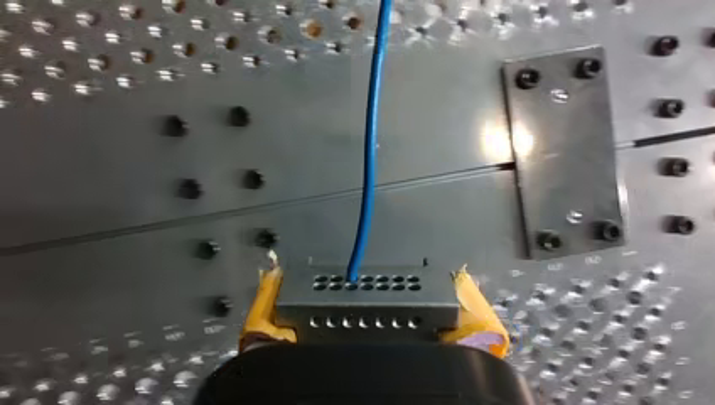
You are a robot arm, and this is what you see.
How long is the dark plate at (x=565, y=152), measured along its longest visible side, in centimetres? Maybe 10 cm.
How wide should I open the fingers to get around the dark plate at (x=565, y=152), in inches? Around 2 in across.
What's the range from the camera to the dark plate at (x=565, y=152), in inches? 10 in from the camera.
